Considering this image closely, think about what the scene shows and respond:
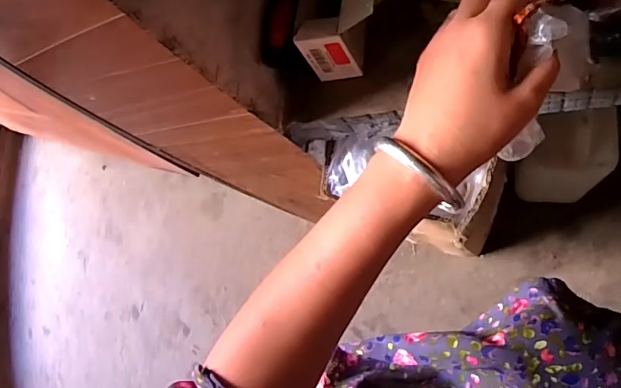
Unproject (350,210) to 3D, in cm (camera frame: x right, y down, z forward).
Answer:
(2.4, 1.0, 28.8)

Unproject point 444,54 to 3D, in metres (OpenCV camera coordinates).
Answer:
(0.078, -0.084, 0.274)

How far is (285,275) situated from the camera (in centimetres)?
30.9

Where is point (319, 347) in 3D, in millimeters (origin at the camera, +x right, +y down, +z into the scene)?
(1, 98, 308)

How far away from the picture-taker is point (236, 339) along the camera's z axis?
312 mm

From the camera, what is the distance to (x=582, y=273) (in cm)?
69.1

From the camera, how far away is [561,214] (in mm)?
727

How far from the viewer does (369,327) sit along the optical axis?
0.84m

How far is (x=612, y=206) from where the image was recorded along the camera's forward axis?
2.269 feet

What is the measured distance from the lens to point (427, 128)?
275 mm

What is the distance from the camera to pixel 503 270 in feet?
2.48

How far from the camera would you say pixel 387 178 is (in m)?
0.28
